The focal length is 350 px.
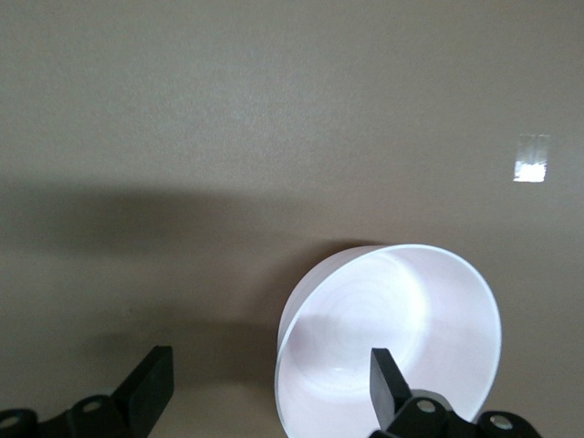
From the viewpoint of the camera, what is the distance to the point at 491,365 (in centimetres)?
18.6

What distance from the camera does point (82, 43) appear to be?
5.88 inches

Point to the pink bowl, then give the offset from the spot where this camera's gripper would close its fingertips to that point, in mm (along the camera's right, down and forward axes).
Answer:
(401, 310), offset (74, -10, 45)

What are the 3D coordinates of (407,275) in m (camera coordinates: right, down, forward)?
(0.066, 0.031, 0.207)

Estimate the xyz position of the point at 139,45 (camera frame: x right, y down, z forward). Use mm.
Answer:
(-69, -78, 155)

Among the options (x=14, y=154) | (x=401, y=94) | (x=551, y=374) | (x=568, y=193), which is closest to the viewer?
(x=14, y=154)

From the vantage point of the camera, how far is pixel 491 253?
22.5 centimetres

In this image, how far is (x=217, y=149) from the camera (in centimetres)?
17.1

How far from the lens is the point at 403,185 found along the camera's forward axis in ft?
0.657

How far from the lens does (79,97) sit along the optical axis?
15.2cm

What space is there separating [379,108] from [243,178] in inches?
3.22

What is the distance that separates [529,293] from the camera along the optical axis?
9.45 inches

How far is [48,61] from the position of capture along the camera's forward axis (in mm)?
147

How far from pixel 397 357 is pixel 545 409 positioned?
146 millimetres

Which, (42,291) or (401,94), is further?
(401,94)

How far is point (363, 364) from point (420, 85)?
16.3 cm

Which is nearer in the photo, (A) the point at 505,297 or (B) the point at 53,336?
(B) the point at 53,336
